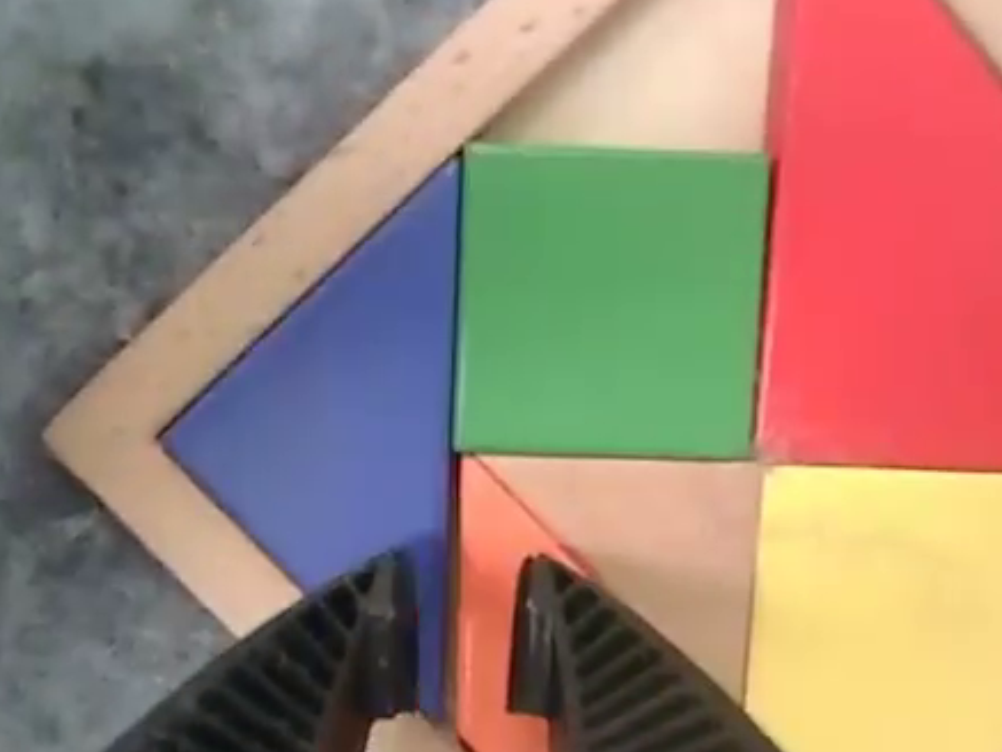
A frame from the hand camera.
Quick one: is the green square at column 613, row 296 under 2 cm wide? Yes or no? no
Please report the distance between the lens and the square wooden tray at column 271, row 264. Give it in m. 0.123 m
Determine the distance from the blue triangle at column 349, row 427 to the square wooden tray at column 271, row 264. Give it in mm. 22 mm
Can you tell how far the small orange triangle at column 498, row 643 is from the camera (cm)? 12.9 cm
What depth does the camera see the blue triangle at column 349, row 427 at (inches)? 5.0 in
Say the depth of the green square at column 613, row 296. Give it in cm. 12.4 cm
